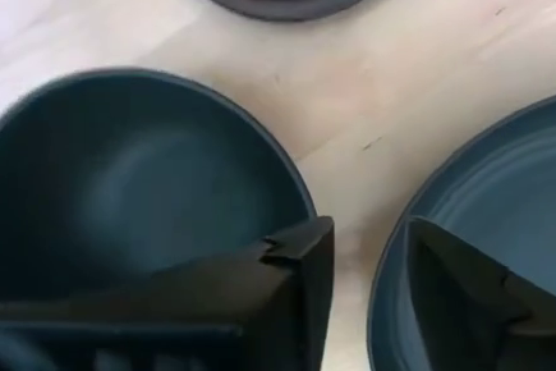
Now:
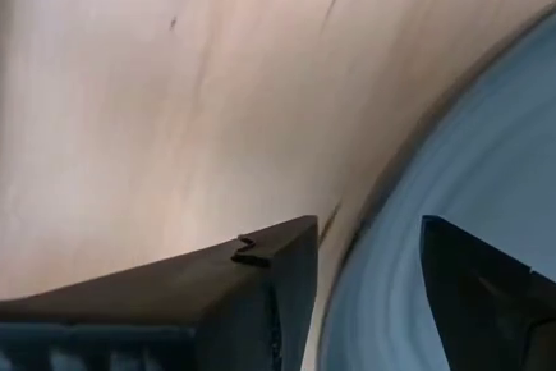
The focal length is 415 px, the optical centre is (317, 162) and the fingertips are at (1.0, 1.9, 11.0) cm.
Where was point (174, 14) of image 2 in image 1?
[505, 6]
